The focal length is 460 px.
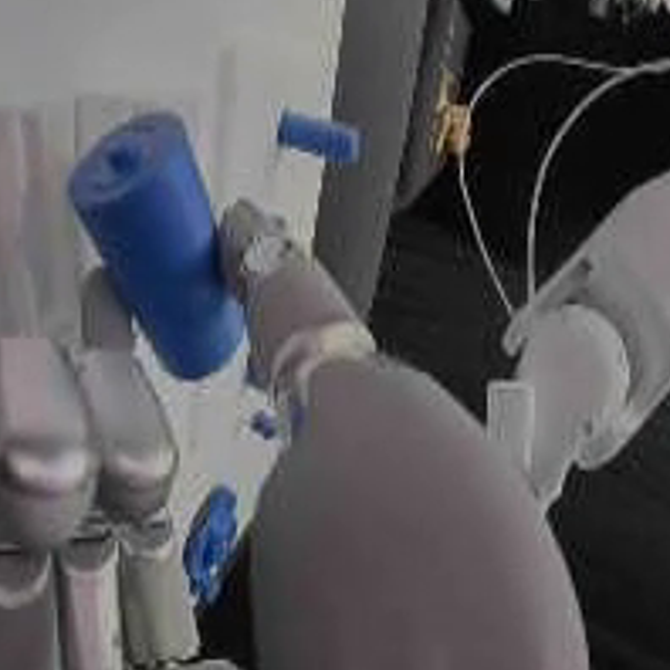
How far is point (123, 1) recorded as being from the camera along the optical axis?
117 millimetres

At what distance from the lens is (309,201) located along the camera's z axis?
324 millimetres

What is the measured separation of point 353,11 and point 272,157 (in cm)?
15.1

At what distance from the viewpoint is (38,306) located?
115 millimetres

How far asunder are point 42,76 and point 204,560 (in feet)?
0.86

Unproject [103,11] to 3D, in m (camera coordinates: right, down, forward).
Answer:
(-0.062, -0.079, 0.111)

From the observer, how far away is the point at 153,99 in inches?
5.56

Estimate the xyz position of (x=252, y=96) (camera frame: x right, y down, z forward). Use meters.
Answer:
(-0.035, -0.090, 0.203)

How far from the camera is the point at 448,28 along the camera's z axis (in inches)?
56.92

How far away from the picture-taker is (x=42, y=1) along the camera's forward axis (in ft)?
0.30

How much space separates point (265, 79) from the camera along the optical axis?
0.21 m

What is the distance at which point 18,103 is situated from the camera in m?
0.09

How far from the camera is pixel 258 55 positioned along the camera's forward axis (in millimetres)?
201

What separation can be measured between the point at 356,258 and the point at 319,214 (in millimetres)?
184

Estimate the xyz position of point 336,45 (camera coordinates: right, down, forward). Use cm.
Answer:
(0.9, -15.8, 29.6)

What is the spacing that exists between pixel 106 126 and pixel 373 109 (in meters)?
0.36
